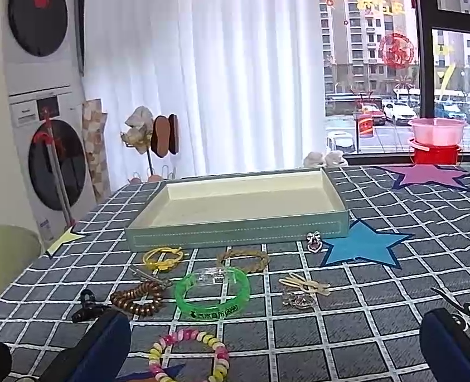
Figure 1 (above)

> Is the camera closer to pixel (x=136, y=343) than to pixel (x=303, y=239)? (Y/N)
Y
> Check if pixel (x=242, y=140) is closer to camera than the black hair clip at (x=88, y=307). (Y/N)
N
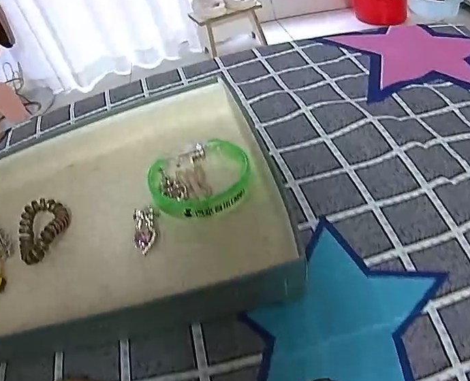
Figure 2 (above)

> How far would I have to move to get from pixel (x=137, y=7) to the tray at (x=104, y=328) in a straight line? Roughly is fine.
70 inches
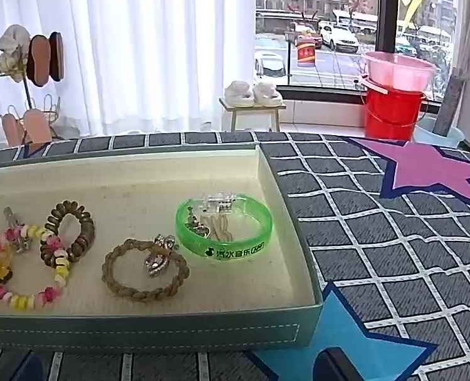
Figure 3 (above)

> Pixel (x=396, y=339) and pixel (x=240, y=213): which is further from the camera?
pixel (x=240, y=213)
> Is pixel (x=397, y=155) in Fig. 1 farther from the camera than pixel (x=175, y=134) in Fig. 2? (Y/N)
Y
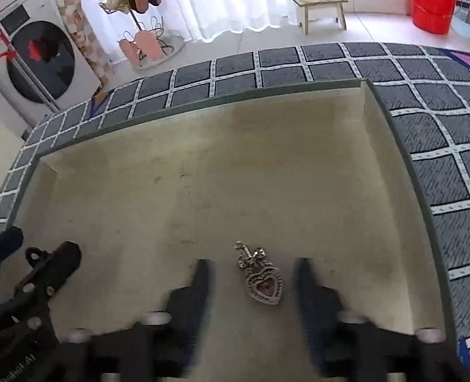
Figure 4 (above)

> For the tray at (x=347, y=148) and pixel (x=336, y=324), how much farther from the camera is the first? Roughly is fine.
3 inches
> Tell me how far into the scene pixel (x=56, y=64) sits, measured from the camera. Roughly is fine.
47 inches
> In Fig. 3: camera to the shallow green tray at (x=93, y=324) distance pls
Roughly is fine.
7 inches
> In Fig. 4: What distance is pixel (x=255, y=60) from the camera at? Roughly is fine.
9 inches
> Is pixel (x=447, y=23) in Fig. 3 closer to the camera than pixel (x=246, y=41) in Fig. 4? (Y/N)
N
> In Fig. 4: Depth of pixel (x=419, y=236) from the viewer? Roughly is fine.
4 inches
